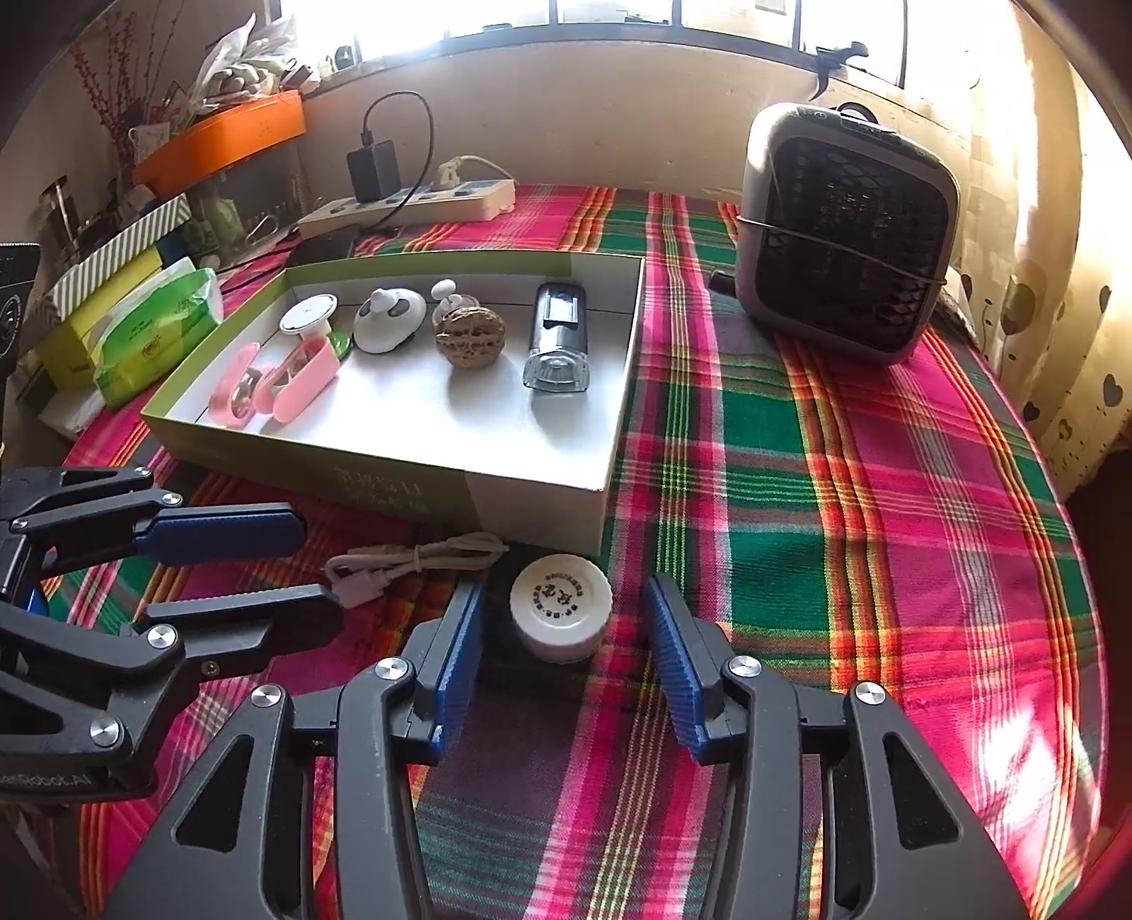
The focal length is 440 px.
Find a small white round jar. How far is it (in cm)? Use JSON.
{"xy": [563, 609], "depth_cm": 10.9}
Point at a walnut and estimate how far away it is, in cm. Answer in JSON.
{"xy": [471, 335], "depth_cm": 18.0}
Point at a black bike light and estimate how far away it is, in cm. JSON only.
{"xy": [558, 335], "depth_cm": 17.4}
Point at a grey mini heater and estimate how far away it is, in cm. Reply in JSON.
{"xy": [845, 228], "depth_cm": 15.2}
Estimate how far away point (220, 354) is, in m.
0.196
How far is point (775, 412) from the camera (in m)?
0.178
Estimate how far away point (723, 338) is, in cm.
21.2
